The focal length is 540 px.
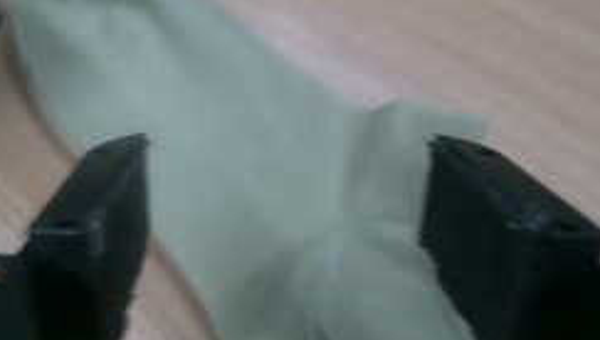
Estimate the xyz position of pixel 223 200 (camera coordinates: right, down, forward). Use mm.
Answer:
(-25, 10, 170)

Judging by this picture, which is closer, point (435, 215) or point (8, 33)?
point (435, 215)

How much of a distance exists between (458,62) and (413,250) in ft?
0.240

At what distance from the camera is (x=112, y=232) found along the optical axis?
2.91 inches

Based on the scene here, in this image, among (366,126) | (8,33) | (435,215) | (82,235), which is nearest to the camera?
(82,235)

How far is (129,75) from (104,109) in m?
0.016

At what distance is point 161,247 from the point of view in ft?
0.535

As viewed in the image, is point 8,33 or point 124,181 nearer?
point 124,181

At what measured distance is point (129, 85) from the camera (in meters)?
0.190

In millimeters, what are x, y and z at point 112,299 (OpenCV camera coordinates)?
(-27, 19, 76)

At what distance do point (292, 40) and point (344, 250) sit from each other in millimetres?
82

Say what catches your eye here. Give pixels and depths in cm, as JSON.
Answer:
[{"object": "sock", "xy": [255, 203], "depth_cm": 17.0}]

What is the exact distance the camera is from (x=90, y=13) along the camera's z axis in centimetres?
19.0

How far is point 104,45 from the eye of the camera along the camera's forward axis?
0.191 m

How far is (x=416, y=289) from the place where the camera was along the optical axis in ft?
0.513

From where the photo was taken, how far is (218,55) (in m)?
0.192

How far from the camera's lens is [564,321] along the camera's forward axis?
7.9 cm

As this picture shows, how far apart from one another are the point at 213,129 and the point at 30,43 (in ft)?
0.257
